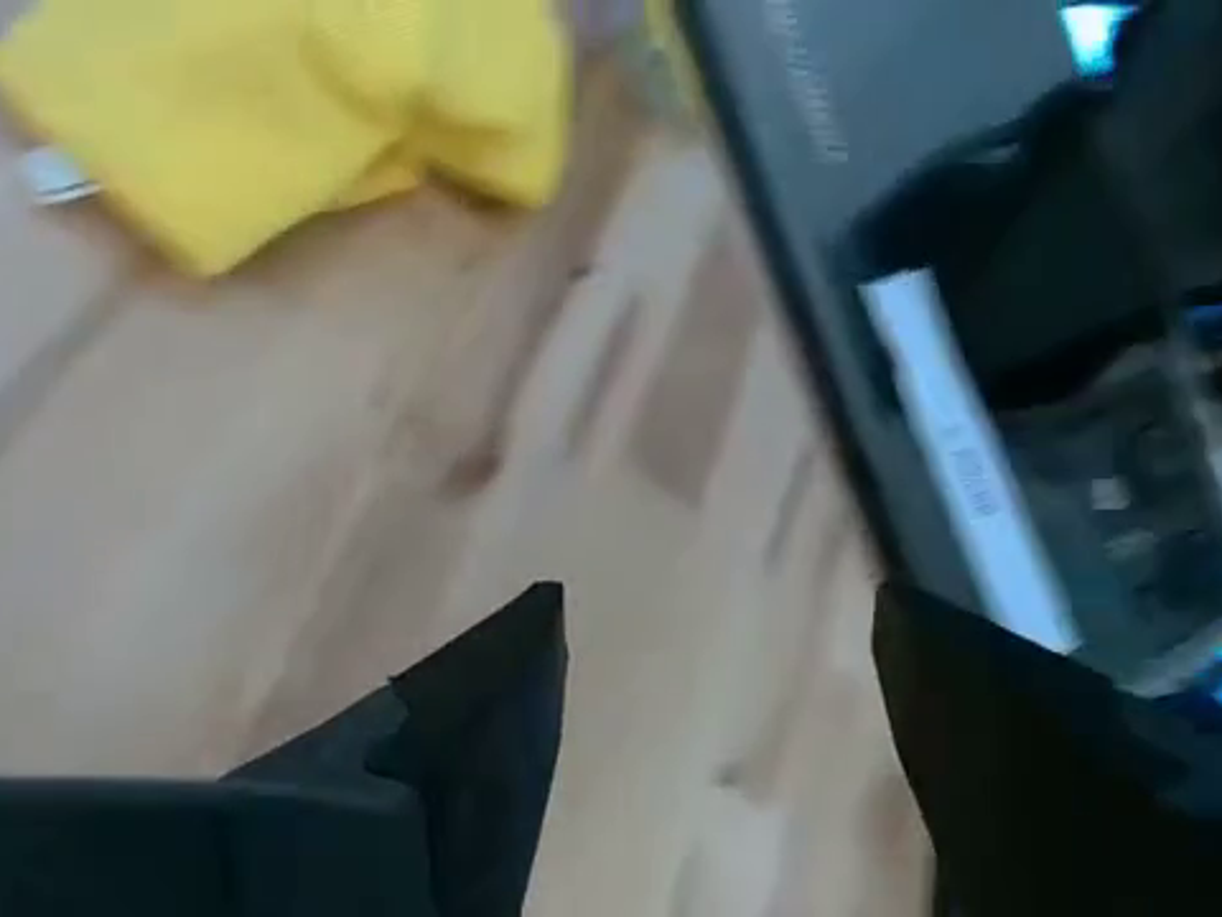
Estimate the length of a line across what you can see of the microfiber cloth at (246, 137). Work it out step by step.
Real span ≈ 18.8 cm
Endpoints: (44, 137), (566, 137)
Span in pixels = 566 - 44 = 522 px
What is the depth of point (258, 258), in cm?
28.0
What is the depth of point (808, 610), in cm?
39.1
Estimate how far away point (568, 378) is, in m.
0.343
